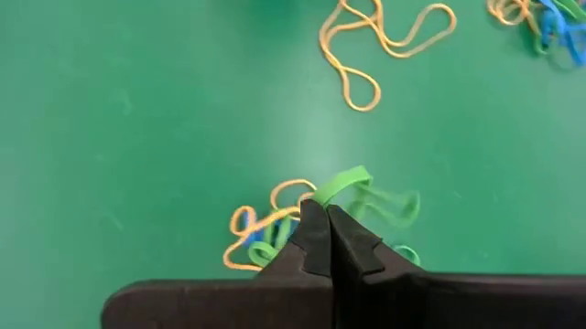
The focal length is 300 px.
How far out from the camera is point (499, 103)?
0.295 metres

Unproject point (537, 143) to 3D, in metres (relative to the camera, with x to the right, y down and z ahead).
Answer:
(0.243, -0.024, 0.297)

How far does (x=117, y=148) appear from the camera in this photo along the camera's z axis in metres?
0.240

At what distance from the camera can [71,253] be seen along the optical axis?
0.228 metres

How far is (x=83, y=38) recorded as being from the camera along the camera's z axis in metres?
0.244

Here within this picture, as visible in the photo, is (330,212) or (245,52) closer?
(330,212)

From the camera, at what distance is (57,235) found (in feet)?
0.746

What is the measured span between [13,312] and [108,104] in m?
0.170

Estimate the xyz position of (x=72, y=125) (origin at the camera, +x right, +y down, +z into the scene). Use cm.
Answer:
(-18.0, -3.3, 23.6)

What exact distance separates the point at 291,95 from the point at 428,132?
0.437 ft

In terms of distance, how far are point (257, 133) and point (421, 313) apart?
0.745 feet

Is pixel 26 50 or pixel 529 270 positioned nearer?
pixel 26 50

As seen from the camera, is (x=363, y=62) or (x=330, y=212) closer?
(x=330, y=212)

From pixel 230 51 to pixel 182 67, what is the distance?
43mm

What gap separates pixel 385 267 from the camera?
0.063 metres

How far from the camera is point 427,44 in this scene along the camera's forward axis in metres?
0.289

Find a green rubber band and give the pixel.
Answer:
(360, 191)

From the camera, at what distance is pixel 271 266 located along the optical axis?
0.207 ft
